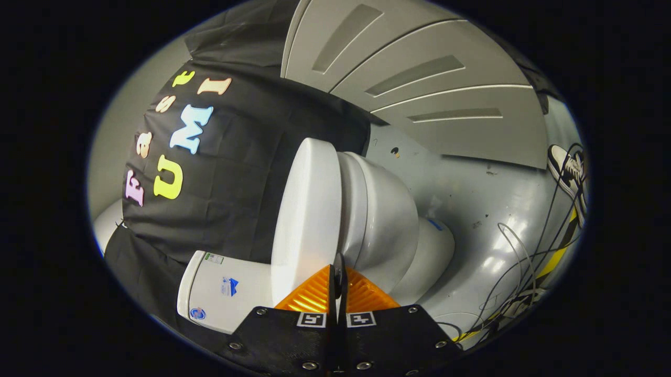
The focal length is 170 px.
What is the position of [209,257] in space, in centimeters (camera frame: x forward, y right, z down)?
(37.2, -39.5, 21.4)

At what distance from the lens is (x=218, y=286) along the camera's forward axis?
11.38 inches

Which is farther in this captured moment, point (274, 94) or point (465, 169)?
point (274, 94)

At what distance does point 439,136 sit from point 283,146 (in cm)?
82.8

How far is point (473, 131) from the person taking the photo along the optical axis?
22.6 centimetres

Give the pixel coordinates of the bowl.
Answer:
[386,219]

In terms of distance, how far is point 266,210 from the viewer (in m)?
0.96

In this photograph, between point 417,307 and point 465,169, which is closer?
point 417,307

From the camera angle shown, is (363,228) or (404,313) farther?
(363,228)

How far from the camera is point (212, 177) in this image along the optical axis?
825 mm

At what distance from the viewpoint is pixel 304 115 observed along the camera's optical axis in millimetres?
922

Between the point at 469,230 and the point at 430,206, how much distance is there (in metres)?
0.17

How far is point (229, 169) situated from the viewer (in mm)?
851

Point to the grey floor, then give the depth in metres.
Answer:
[472,193], 0.384 metres

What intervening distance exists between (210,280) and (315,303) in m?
0.42

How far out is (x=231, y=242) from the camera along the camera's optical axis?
908 mm

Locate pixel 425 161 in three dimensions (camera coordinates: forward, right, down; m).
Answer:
(0.570, 0.316, -0.144)

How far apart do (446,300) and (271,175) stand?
3.403ft

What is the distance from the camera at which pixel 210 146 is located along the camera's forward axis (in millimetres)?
790

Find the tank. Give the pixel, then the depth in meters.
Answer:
[225, 290], 0.289 meters
